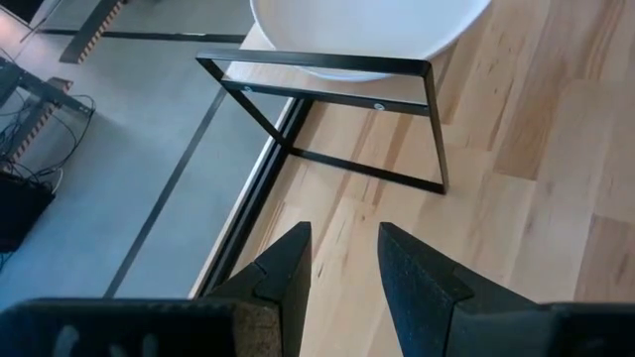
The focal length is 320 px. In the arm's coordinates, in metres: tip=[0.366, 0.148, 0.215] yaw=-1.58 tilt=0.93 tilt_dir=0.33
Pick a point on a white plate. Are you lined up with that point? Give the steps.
White plate: pixel (402, 29)
Spot straight below the gripper: (434, 311)
Offset right in the picture ~ 0.027 m (measured parallel to the ground, though from here the point appears left of the landing spot)
Offset up in the picture ~ 0.174 m
Picture right, in the arm's axes = (cos(yaw), sin(yaw)) = (cos(-1.58), sin(-1.58)) = (-0.009, -1.000)
Picture up, in the arm's axes = (-sin(yaw), cos(yaw)) = (1.000, -0.009)
Move = offset right * picture right + offset up * picture up = 0.027 * (-0.009, -1.000) + 0.174 * (1.000, -0.009) = (0.174, -0.029) m
New position = tip + move = (0.366, 0.148) + (0.174, -0.029) = (0.540, 0.119) m
Distance to move = sqrt(0.174**2 + (-0.029)**2) = 0.176 m
Lined up (within 0.02 m)? 0.176 >= 0.02, so no
